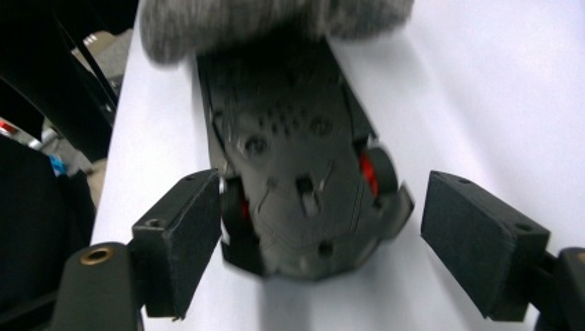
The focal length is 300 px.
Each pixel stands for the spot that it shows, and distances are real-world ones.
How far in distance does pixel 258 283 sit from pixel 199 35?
107 mm

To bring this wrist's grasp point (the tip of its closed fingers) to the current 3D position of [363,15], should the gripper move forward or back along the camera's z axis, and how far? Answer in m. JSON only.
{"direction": "forward", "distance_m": 0.022}

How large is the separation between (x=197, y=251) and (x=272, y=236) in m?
0.021

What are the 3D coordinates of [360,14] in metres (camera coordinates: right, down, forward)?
(0.031, -0.068, 0.134)

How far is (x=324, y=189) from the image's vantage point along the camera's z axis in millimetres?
91

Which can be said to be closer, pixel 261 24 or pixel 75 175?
pixel 261 24

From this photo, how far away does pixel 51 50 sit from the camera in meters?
0.347

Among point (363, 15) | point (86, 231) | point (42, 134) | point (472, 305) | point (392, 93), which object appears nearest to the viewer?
point (472, 305)

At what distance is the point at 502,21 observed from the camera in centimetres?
18.4

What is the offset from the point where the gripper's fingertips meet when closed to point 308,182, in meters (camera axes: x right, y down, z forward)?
(-0.004, -0.001, -0.019)

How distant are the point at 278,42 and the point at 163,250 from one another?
0.357ft

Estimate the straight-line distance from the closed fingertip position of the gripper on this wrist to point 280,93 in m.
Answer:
0.037

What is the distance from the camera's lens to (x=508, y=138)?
14.1cm

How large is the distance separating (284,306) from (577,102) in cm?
16.9

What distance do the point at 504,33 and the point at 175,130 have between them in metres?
0.206

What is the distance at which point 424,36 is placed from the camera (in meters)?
0.189

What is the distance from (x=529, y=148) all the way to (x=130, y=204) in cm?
19.8

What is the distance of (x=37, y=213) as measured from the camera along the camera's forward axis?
0.740 feet

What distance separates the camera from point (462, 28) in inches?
7.35

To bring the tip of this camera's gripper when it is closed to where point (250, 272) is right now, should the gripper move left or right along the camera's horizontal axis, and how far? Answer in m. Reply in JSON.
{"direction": "left", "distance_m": 0.020}

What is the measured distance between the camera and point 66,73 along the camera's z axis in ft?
1.231

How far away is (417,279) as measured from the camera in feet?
0.380

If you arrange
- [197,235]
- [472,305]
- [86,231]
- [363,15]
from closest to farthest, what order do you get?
[197,235], [472,305], [363,15], [86,231]

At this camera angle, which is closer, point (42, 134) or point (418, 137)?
point (418, 137)

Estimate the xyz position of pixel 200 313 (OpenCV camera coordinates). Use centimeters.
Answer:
(-3.7, 6.1, 12.2)

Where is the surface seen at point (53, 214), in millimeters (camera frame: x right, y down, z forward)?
(-187, 38, 233)

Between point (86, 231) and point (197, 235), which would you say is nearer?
point (197, 235)
